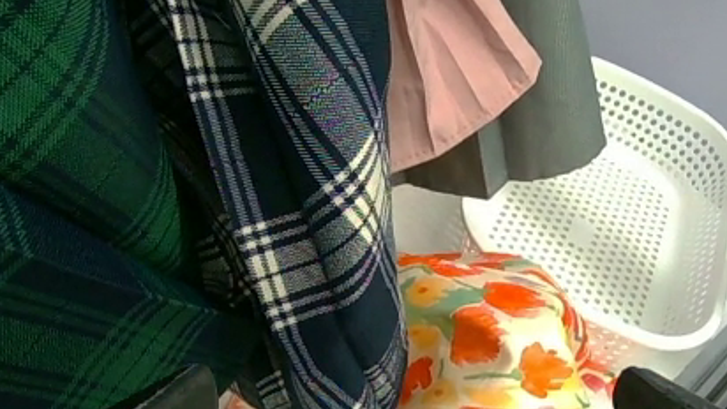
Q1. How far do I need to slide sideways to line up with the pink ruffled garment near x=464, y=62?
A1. right: 0.7 in

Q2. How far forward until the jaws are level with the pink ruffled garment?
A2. ~8.6 in

